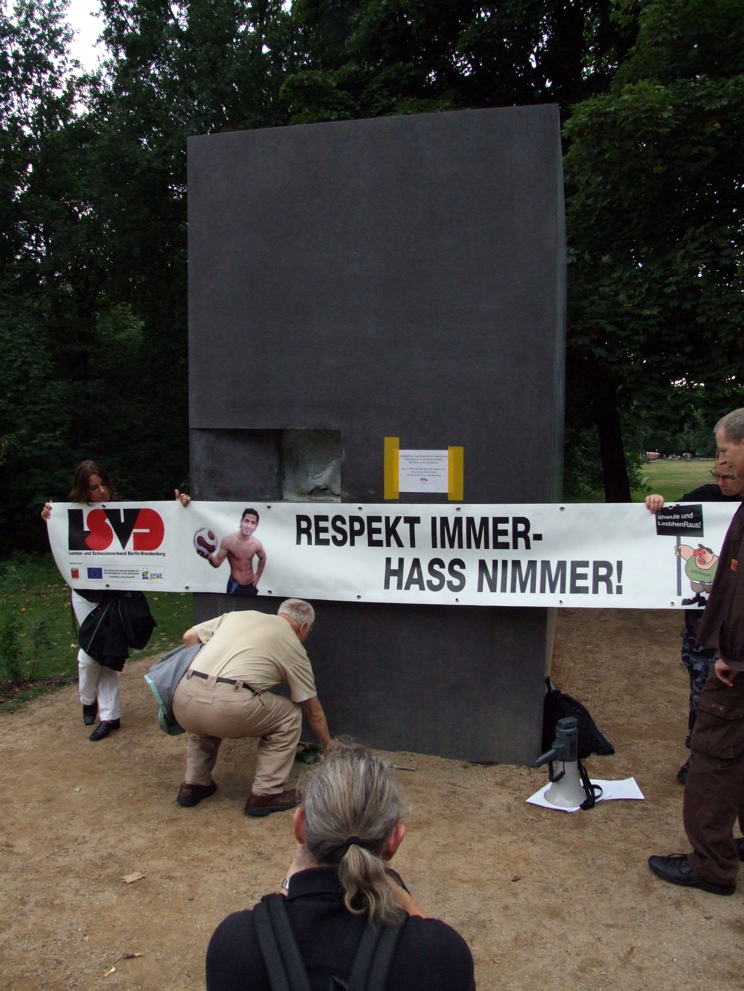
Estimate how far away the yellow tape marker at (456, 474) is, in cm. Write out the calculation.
Edges: (455, 446), (455, 501)
Actual size parallel to the image plane ≈ 36.3 cm
Size in pixels = 501 - 446 = 55 px
Focal length ≈ 810 px
Depth = focal length × actual size / size in pixels = 810 × 36.3 / 55 = 534.6 cm
